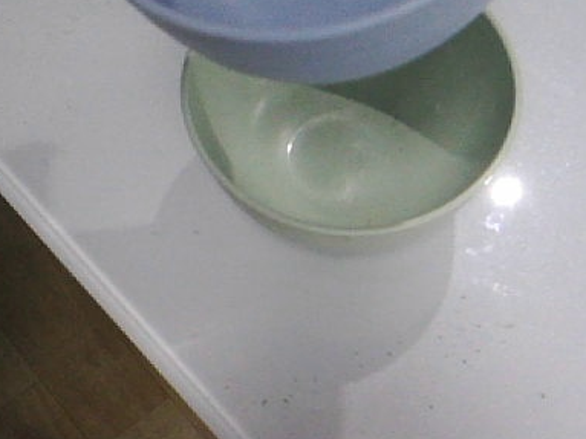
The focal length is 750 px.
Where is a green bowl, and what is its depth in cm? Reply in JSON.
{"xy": [377, 153], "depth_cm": 35.1}
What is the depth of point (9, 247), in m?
1.201
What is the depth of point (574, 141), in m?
0.360
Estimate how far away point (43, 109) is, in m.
0.366
